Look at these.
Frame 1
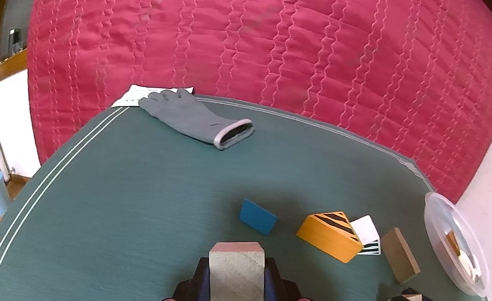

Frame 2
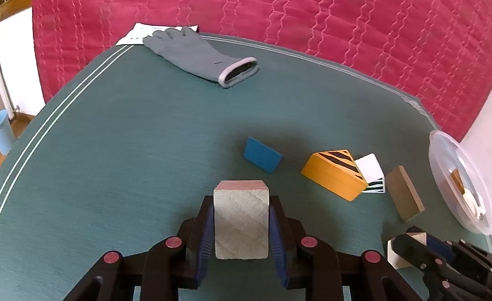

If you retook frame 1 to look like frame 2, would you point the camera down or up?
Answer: down
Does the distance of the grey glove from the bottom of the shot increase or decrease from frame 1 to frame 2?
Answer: increase
